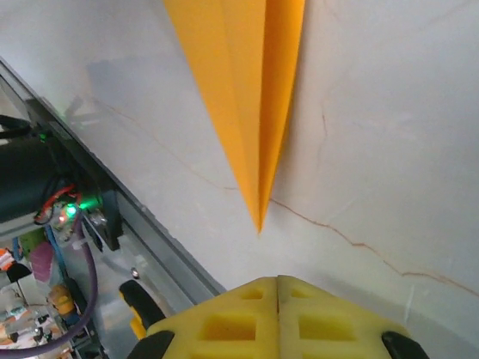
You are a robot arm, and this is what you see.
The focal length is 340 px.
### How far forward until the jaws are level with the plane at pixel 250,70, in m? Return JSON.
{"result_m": 0.014}

